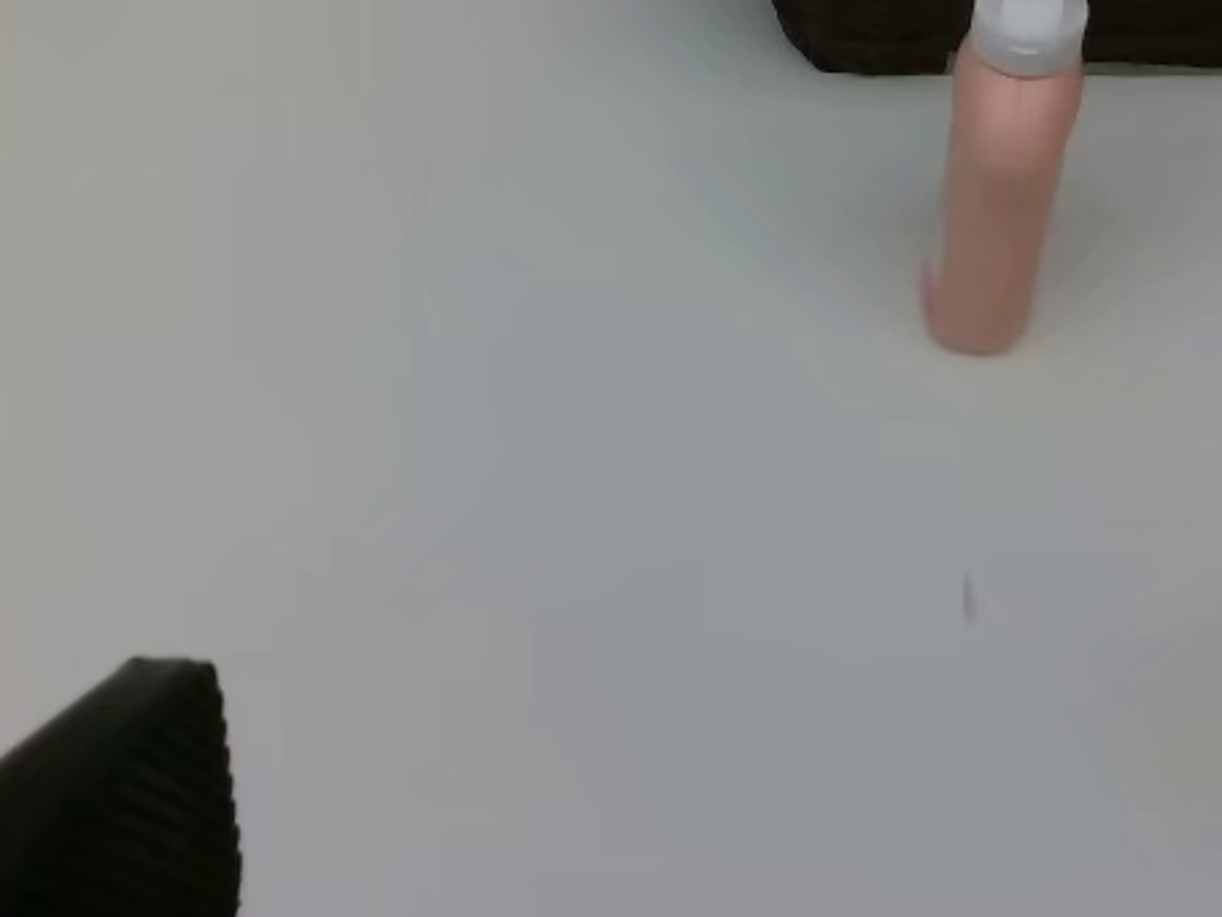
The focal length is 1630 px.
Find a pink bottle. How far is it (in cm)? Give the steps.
Position in the image: (1007, 157)
Edges: (952, 141), (1064, 155)
Apparent size = √((1064 − 952)² + (155 − 141)²) = 113 px
True size ≈ 2.8 cm
Depth = focal length × true size ÷ apparent size = 1630 × 2.8 ÷ 113 = 40.4 cm
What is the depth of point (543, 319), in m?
0.47
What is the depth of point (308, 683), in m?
0.40
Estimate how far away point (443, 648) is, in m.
0.41
